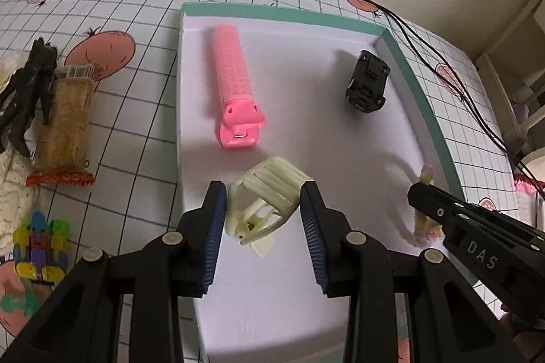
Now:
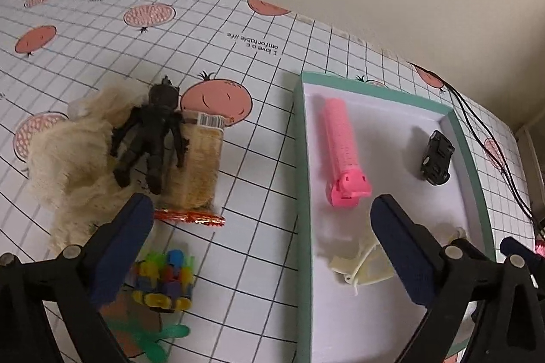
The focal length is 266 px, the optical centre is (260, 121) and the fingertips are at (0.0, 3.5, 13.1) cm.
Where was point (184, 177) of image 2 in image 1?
[51, 134]
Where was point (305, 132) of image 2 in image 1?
[181, 66]
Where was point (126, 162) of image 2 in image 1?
out of view
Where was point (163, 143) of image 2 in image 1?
[34, 103]
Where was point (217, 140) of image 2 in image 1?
[83, 90]
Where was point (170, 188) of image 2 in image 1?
[42, 149]
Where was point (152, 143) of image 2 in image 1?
[22, 105]
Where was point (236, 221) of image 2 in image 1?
[112, 177]
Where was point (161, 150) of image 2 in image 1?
[30, 110]
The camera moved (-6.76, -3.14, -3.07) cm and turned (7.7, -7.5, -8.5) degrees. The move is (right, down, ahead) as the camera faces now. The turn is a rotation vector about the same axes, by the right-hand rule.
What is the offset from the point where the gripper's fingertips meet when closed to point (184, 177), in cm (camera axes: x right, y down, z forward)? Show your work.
Match in image 1: (51, 134)
Lens distortion: too large to triangulate
Estimated depth: about 18.3 cm
Right of the camera: about -5.5 cm
Down from the camera: about 4.0 cm
From the fingertips = (right, down, depth) - fingertips = (-5.5, 4.0, 18.3) - (0.0, 3.5, 13.1) = (-5.5, 0.5, 5.2) cm
If I closed now, would that point be between the fingertips? no
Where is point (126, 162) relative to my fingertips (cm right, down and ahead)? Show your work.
Match in image 1: out of view, so can't triangulate
Estimated depth: about 16.1 cm
Right of the camera: about -9.0 cm
Down from the camera: about 2.7 cm
From the fingertips = (right, down, depth) - fingertips = (-9.0, 2.7, 16.1) - (0.0, 3.5, 13.1) = (-9.0, -0.8, 3.0) cm
If I closed now, would that point be between the fingertips? no
